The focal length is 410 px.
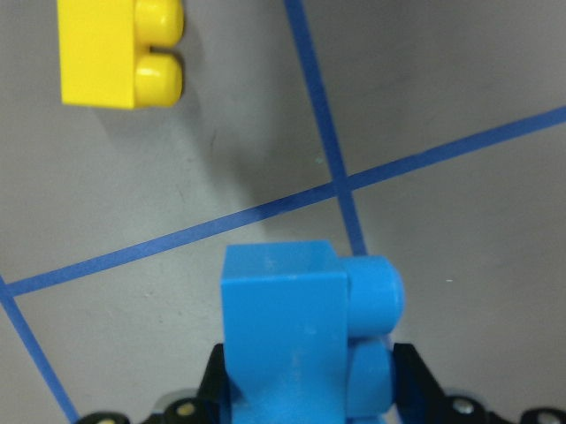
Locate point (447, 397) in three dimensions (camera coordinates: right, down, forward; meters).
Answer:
(0.044, 0.049, 0.110)

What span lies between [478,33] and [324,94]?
0.313 ft

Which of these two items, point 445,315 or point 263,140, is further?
point 445,315

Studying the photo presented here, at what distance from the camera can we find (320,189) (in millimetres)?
261

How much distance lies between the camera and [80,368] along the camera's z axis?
0.296 m

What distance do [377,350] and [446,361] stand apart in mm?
192

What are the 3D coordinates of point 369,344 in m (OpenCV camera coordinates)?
(0.029, 0.046, 0.144)

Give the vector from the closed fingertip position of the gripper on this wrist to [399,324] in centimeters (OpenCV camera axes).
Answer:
(6.8, 2.1, 13.1)

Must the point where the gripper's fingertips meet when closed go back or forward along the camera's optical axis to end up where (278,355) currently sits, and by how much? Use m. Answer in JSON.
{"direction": "back", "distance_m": 0.028}

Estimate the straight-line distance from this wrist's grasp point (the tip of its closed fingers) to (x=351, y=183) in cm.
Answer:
13.0

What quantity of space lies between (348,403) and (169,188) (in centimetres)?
18.6

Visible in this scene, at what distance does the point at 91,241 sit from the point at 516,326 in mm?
300

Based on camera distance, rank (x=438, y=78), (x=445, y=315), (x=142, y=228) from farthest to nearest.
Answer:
(x=445, y=315) > (x=142, y=228) > (x=438, y=78)

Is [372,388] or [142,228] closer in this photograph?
[372,388]

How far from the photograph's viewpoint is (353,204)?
265 mm

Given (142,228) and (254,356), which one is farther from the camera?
(142,228)

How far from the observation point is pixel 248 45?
0.774 feet

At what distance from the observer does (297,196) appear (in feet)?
0.861

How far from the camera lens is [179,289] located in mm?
279

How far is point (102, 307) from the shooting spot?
28.2 centimetres

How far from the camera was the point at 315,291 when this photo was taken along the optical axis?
0.422ft

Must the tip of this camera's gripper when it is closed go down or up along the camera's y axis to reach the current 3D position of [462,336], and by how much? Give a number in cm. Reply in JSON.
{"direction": "down", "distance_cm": 3.2}

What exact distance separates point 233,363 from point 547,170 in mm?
239

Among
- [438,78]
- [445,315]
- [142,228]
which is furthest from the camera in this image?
[445,315]

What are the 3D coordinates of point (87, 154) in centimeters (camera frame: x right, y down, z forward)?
(-12.1, -3.7, 25.1)

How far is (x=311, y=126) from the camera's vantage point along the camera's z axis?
0.250 metres

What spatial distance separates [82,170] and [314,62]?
15.6 centimetres
